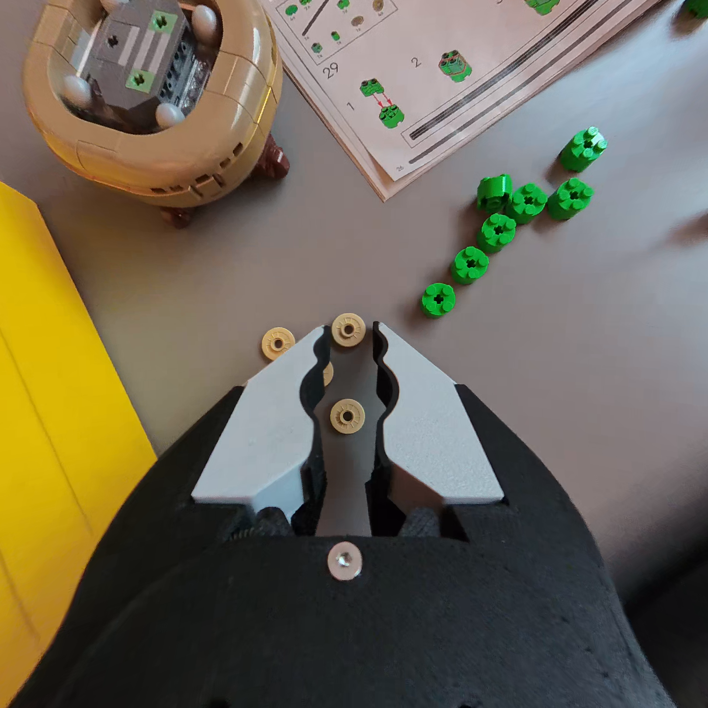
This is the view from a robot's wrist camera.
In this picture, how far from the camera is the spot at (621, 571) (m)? 0.141
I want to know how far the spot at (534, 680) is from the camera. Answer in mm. 38
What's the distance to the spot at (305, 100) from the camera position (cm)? 16.5
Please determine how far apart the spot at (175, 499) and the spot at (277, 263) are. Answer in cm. 12.6
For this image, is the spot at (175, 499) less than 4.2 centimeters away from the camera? no
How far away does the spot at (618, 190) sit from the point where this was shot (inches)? 6.0
